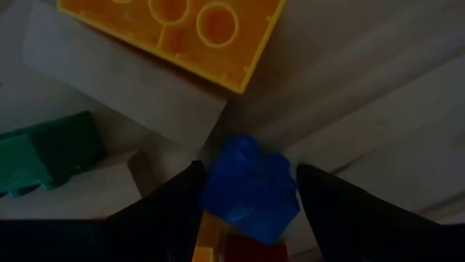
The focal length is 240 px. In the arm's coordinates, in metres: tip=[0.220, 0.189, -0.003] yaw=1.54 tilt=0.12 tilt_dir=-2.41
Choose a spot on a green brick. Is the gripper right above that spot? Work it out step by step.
Green brick: pixel (43, 153)
Where the gripper would land: (255, 174)
Offset right in the image ~ -0.077 m
Offset up in the image ~ 0.018 m
Image right, in the arm's axes = (cos(yaw), sin(yaw)) = (cos(1.54), sin(1.54)) = (0.031, 1.000)
Image up, in the arm's axes = (-sin(yaw), cos(yaw)) = (-1.000, 0.031)
Move = offset right * image right + offset up * image up = -0.077 * (0.031, 1.000) + 0.018 * (-1.000, 0.031) = (-0.020, -0.076) m
Goal = tip + move = (0.220, 0.189) + (-0.020, -0.076) = (0.200, 0.113) m
Length of the move = sqrt((-0.020)**2 + (-0.076)**2) = 0.079 m
Lined up (within 0.02 m)? 0.079 >= 0.02, so no
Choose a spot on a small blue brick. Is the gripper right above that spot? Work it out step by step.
Small blue brick: pixel (251, 185)
Where the gripper would land: (255, 174)
Offset right in the image ~ -0.002 m
Offset up in the image ~ 0.006 m (as if seen from straight overhead; perspective puts the point's pixel below the landing spot)
Image right, in the arm's axes = (cos(yaw), sin(yaw)) = (cos(1.54), sin(1.54)) = (0.031, 1.000)
Image up, in the arm's axes = (-sin(yaw), cos(yaw)) = (-1.000, 0.031)
Move = offset right * image right + offset up * image up = -0.002 * (0.031, 1.000) + 0.006 * (-1.000, 0.031) = (-0.006, -0.002) m
Goal = tip + move = (0.220, 0.189) + (-0.006, -0.002) = (0.214, 0.187) m
Length of the move = sqrt((-0.006)**2 + (-0.002)**2) = 0.006 m
Lined up (within 0.02 m)? 0.006 < 0.02, so yes
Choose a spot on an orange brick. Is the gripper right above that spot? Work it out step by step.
Orange brick: pixel (175, 30)
Where the gripper would land: (255, 174)
Offset right in the image ~ -0.027 m
Offset up in the image ~ 0.059 m
Image right, in the arm's axes = (cos(yaw), sin(yaw)) = (cos(1.54), sin(1.54)) = (0.031, 1.000)
Image up, in the arm's axes = (-sin(yaw), cos(yaw)) = (-1.000, 0.031)
Move = offset right * image right + offset up * image up = -0.027 * (0.031, 1.000) + 0.059 * (-1.000, 0.031) = (-0.060, -0.025) m
Goal = tip + move = (0.220, 0.189) + (-0.060, -0.025) = (0.160, 0.164) m
Length of the move = sqrt((-0.060)**2 + (-0.025)**2) = 0.065 m
Lined up (within 0.02 m)? 0.065 >= 0.02, so no
